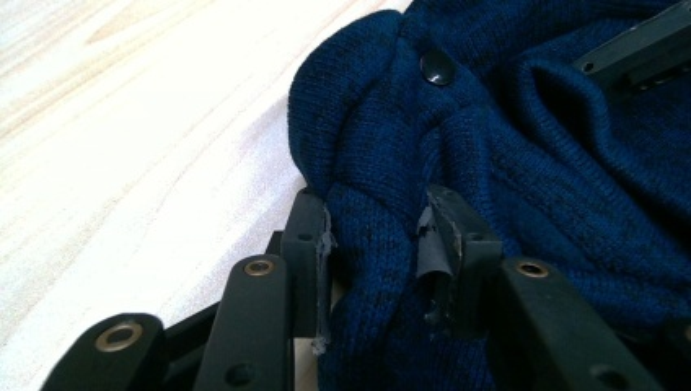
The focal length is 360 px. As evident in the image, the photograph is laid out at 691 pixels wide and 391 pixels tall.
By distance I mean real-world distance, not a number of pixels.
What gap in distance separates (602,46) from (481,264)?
0.249 feet

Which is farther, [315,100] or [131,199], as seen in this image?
[131,199]

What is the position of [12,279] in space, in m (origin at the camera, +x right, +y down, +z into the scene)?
(-0.099, 0.025, 0.104)

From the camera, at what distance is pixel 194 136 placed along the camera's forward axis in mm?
125

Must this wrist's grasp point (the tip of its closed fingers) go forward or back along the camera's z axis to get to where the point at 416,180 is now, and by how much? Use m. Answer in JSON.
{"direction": "back", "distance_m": 0.023}

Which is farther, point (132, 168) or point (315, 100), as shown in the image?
point (132, 168)

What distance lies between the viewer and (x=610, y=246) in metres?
0.100

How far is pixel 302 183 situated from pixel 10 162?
0.097 m

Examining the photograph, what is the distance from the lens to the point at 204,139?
12.5cm

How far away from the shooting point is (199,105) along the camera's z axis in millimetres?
130

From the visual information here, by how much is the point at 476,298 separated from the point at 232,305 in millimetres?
48

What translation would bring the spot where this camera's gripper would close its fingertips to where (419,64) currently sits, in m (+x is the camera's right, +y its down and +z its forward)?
(0.015, -0.051, 0.004)

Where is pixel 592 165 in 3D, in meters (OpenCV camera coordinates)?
(0.066, -0.008, 0.094)

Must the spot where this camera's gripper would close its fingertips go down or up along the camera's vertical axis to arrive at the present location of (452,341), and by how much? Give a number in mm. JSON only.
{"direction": "down", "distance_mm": 26}

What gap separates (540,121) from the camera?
9.7cm

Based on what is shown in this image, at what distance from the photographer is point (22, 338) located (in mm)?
99

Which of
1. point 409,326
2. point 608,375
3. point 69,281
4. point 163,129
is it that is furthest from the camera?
point 163,129

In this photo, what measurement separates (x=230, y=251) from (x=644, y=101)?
0.478 ft

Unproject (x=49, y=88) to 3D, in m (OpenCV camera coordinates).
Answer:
(-0.107, -0.039, 0.127)

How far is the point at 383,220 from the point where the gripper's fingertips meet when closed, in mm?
31

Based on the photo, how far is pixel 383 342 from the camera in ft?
0.260

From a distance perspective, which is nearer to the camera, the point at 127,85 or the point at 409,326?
the point at 409,326

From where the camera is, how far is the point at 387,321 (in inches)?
3.08

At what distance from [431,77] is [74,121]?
0.124 m

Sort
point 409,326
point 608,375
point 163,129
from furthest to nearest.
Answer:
point 163,129, point 409,326, point 608,375

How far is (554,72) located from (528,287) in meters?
0.068

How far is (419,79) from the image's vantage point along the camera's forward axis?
4.54 inches
